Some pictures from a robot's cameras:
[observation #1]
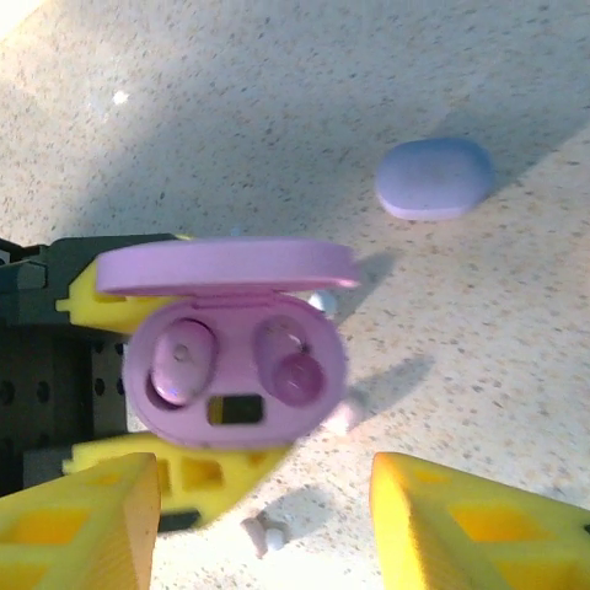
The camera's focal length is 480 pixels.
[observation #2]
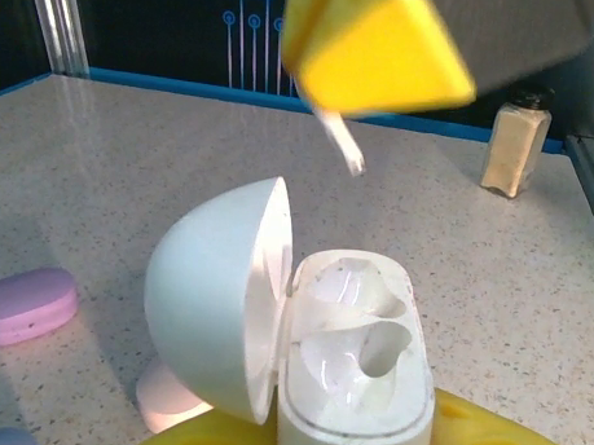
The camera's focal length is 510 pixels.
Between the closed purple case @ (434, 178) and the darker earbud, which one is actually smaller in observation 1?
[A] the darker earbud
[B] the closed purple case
[A]
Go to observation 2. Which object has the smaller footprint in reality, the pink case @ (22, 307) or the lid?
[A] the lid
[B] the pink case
[A]
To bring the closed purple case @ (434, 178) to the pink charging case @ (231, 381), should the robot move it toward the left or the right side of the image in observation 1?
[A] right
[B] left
[B]
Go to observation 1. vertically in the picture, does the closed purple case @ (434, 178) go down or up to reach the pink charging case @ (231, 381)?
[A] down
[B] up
[A]
